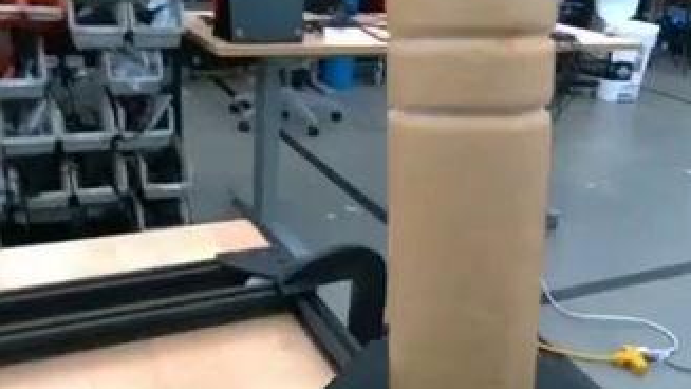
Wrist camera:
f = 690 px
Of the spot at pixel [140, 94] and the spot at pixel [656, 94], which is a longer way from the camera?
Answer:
spot at pixel [656, 94]
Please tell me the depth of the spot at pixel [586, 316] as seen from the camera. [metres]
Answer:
2.26
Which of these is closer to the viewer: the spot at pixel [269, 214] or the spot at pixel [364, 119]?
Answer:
spot at pixel [269, 214]
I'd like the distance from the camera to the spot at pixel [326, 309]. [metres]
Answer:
0.53
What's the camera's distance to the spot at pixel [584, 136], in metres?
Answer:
4.24
